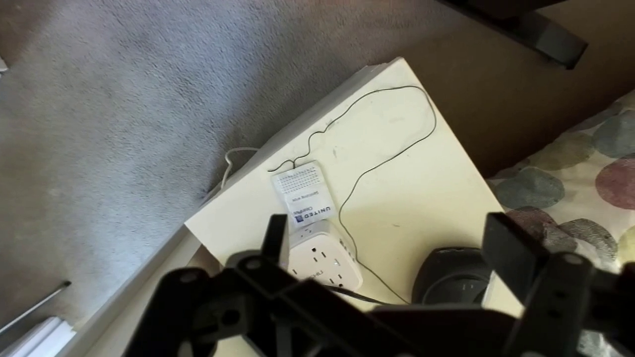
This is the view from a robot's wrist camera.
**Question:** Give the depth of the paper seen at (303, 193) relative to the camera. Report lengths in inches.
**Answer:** 18.7 inches

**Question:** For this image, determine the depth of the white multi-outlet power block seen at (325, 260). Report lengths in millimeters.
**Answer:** 465 millimeters

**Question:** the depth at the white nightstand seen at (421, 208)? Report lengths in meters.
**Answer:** 0.482 meters

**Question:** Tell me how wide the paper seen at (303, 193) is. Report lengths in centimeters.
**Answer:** 6.2 centimeters

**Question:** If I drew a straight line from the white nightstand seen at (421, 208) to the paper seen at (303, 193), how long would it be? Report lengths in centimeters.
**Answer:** 15.8 centimeters

